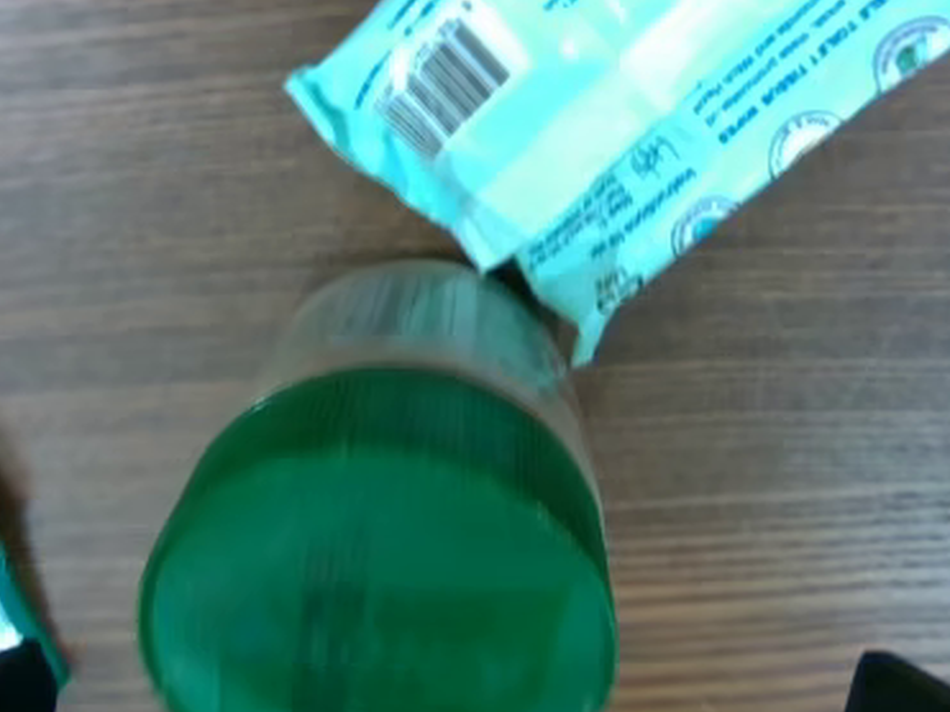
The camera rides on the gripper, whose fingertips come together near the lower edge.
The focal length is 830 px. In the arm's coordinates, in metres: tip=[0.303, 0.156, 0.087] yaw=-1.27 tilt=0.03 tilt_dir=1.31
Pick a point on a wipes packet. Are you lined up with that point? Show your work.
Wipes packet: pixel (590, 78)
Going straight down, the gripper lands at: (449, 616)
Error right in the image ≈ 0.020 m
Error up in the image ≈ 0.062 m
Image right, in the arm's axes = (cos(yaw), sin(yaw)) = (cos(-1.27), sin(-1.27)) = (0.296, -0.955)
Image up, in the arm's axes = (-sin(yaw), cos(yaw)) = (0.955, 0.296)
Move = error right × image right + error up × image up = 0.020 × (0.296, -0.955) + 0.062 × (0.955, 0.296) = (0.065, -0.001) m
New position = tip + move = (0.303, 0.156) + (0.065, -0.001) = (0.368, 0.155) m
Length of the move = √(0.065² + (-0.001)²) = 0.065 m
Lined up (within 0.02 m)? 0.065 ≥ 0.02, so no
